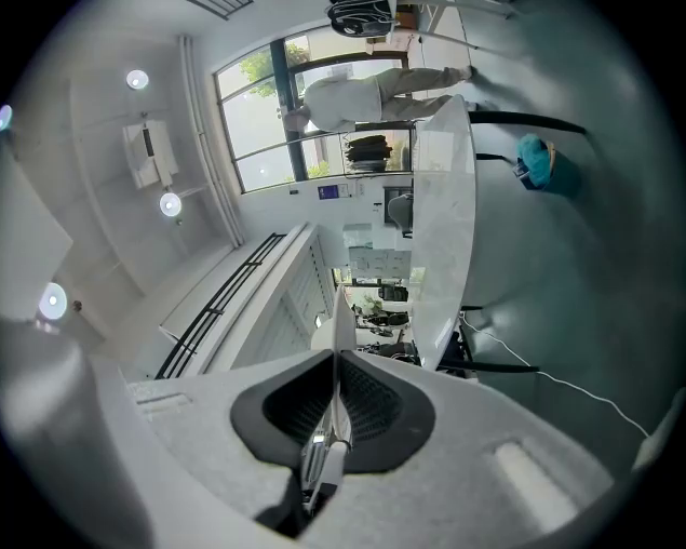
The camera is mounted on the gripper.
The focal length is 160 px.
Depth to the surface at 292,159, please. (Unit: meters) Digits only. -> 3.242
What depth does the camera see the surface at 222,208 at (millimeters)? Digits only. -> 3539
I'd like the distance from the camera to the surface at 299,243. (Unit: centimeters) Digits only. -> 324.3
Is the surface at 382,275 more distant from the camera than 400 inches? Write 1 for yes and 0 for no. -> 0
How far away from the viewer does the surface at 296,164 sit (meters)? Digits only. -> 3.319
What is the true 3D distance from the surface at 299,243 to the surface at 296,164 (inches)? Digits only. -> 77.1
